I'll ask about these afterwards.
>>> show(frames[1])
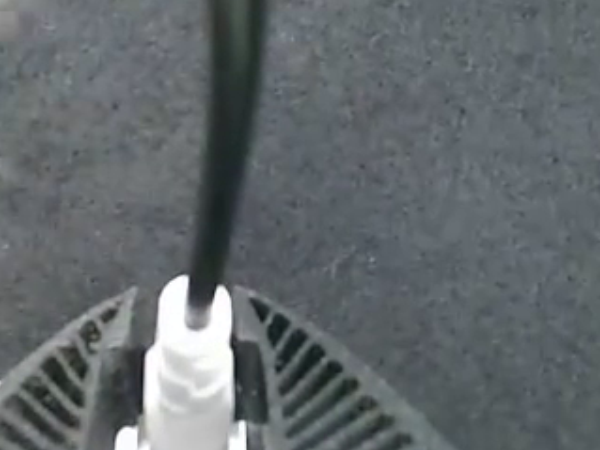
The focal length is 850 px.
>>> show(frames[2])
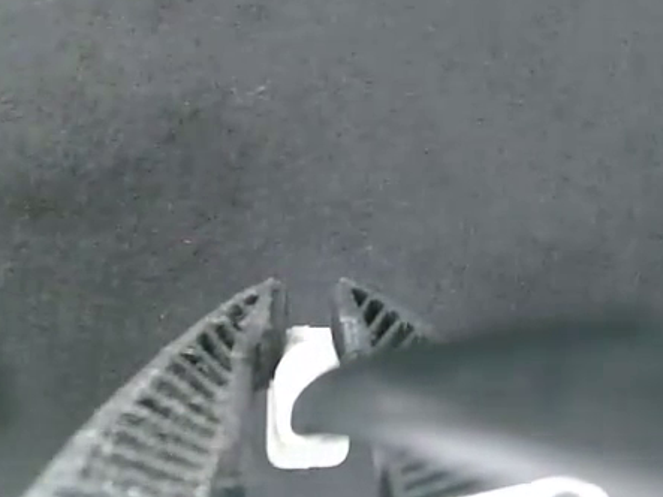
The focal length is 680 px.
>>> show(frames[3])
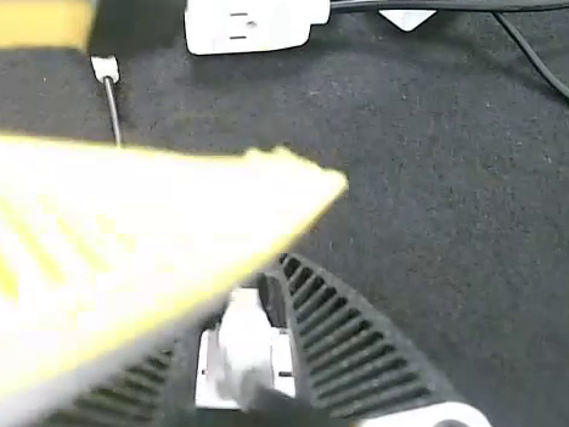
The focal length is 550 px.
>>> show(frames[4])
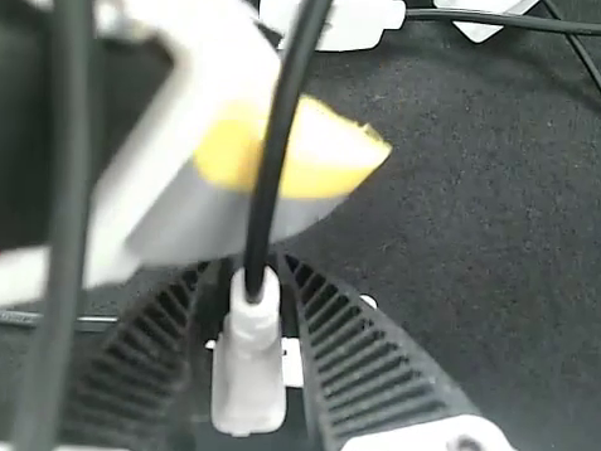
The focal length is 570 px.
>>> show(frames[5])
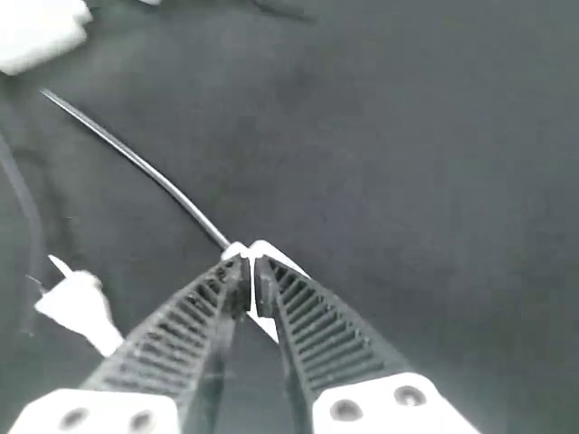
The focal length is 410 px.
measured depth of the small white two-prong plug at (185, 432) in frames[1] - 11.5 cm
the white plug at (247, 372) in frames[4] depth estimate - 12.1 cm
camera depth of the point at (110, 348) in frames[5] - 18.5 cm
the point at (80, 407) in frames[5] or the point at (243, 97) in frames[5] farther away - the point at (243, 97) in frames[5]
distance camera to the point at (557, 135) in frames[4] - 23.1 cm
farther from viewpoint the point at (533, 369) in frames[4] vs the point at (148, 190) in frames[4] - the point at (533, 369) in frames[4]
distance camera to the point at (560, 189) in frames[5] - 21.1 cm
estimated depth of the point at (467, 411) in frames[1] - 15.6 cm
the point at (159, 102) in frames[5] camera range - 22.2 cm
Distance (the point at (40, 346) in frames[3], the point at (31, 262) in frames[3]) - 0.7 cm
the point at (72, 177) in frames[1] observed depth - 16.1 cm
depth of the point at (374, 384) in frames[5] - 7.9 cm
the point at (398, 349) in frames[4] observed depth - 9.5 cm
